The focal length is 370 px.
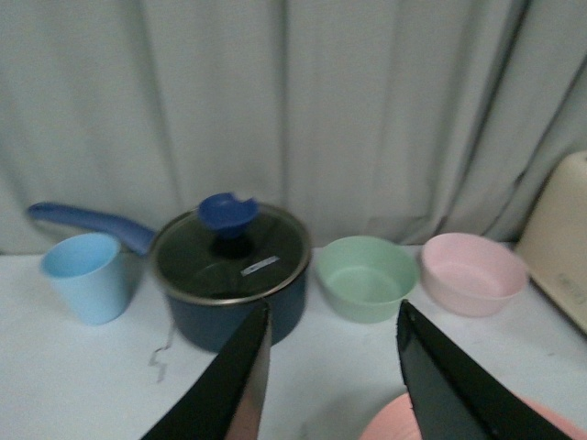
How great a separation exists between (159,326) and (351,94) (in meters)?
0.311

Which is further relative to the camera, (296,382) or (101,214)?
(101,214)

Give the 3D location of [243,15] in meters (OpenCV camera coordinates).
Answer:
(-0.042, -0.178, 0.307)

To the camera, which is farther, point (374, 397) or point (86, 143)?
point (86, 143)

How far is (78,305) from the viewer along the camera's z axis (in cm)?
37.4

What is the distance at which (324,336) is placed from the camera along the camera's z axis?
0.385 m

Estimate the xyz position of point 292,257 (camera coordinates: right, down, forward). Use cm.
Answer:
(-0.1, 3.0, 34.6)

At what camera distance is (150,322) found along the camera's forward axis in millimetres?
395

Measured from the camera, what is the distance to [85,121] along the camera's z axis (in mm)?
367

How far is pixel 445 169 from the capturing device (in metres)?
0.430

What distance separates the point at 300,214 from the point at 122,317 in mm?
233

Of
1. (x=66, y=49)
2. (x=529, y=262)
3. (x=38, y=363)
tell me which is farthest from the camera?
(x=529, y=262)

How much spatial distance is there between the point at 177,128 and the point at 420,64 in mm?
251

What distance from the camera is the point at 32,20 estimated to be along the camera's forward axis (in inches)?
12.07

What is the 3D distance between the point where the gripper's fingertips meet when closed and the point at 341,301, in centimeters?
29.6

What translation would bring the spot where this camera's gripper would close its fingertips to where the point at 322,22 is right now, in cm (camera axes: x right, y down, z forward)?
(1.6, -19.3, 20.5)

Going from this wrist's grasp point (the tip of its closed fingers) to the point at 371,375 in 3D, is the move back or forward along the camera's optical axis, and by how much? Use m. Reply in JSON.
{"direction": "forward", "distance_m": 0.245}

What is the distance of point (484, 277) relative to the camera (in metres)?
0.461

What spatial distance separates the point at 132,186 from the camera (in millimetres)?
420

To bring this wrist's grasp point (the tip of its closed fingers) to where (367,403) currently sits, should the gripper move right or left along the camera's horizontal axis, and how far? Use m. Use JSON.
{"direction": "right", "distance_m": 0.056}

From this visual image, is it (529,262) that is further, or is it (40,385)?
(529,262)

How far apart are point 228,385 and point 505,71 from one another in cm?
41.8

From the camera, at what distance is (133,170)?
1.334 ft

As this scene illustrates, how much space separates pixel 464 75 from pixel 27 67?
41.4 centimetres

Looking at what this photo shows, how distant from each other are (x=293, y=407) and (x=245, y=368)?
0.915ft

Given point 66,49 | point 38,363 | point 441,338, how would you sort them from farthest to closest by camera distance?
1. point 38,363
2. point 66,49
3. point 441,338

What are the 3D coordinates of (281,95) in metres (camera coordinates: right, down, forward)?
(-0.012, -0.127, 0.357)
